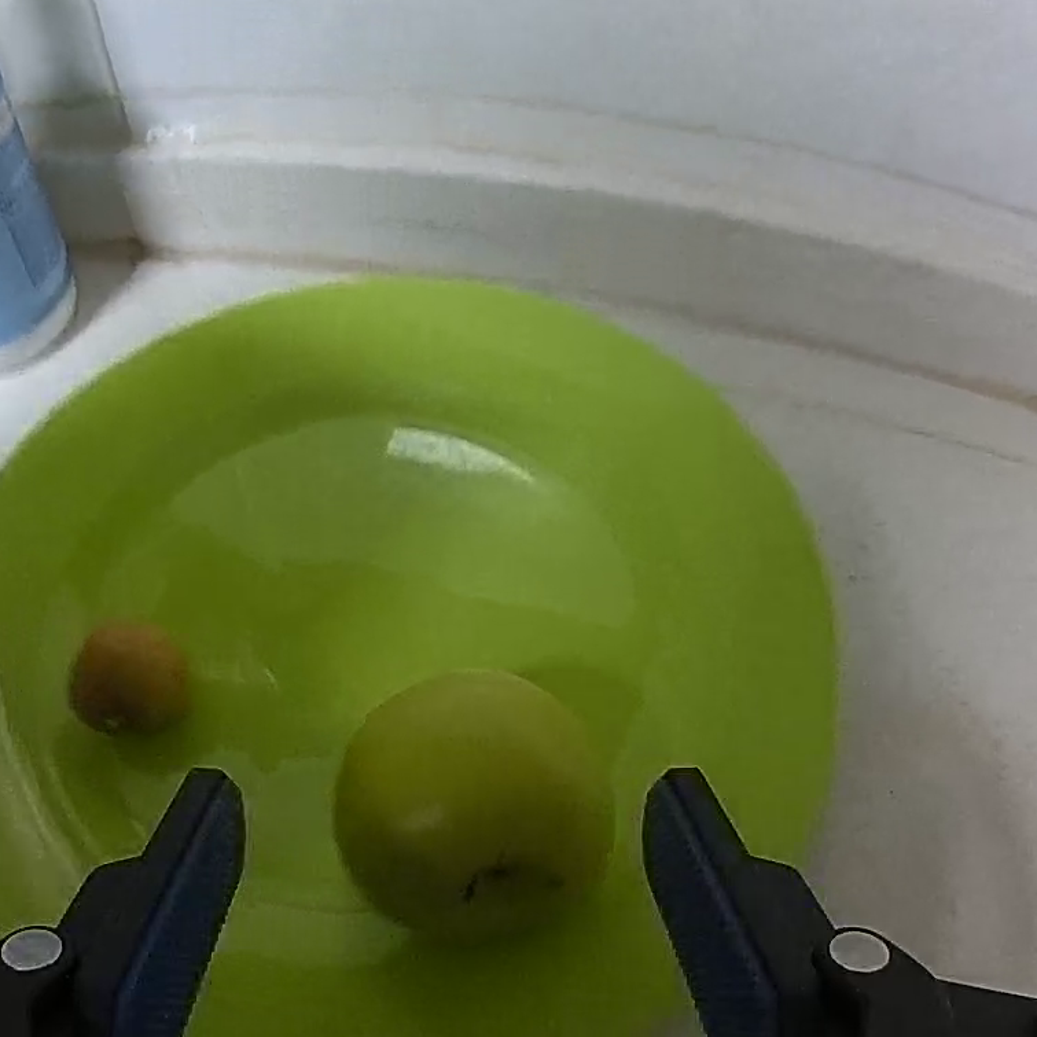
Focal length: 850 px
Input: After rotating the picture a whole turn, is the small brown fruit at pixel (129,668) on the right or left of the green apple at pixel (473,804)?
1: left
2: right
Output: 1
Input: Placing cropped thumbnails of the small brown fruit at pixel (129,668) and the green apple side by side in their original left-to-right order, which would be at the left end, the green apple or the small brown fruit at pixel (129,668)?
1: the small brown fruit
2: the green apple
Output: 1
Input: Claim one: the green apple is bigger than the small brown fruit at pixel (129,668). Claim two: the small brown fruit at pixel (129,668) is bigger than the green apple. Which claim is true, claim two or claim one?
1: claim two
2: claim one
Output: 2
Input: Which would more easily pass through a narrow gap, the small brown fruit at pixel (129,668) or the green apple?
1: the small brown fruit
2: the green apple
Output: 1
